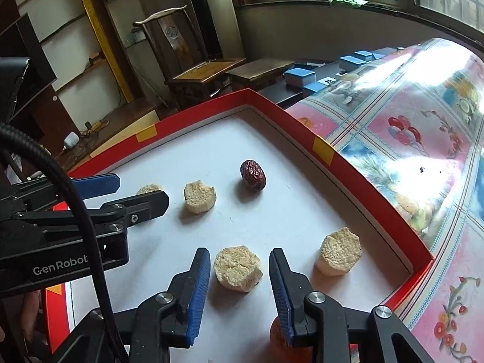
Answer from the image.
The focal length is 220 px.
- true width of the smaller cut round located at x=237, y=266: 3.1 centimeters
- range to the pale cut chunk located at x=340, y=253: 12.3 centimeters
